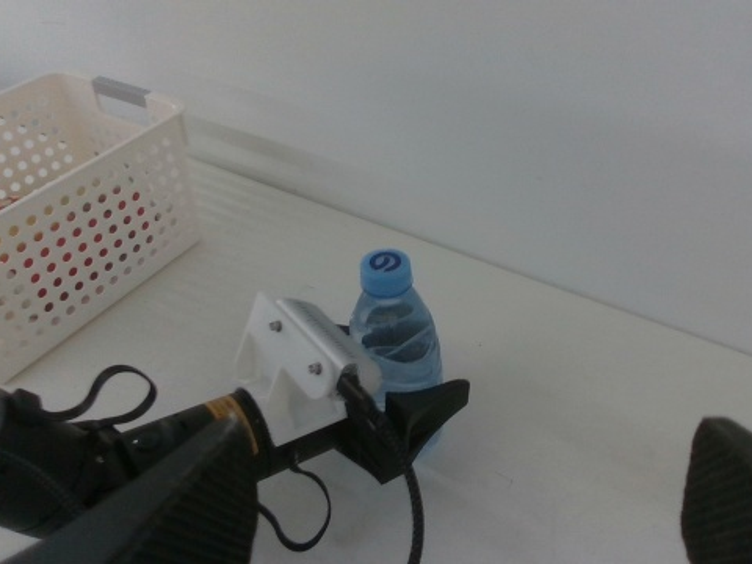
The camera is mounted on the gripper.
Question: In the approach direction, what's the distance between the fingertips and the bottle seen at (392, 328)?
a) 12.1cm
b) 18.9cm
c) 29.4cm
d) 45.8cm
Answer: c

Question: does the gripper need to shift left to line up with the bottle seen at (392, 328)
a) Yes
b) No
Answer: a

